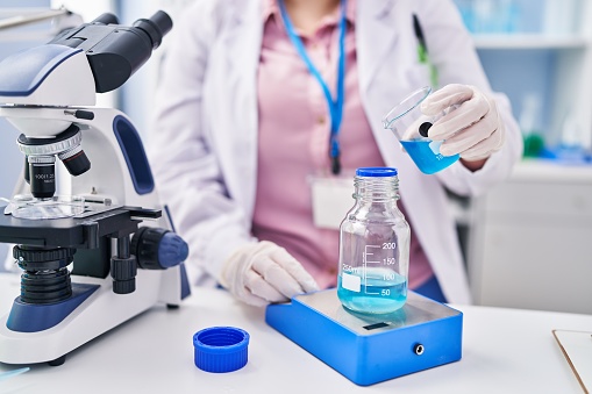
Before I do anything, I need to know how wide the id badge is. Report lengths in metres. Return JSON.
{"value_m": 0.074}
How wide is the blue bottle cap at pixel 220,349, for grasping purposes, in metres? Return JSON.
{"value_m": 0.053}
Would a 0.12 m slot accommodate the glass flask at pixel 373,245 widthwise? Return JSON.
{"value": true}
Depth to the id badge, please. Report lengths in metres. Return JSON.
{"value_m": 1.327}
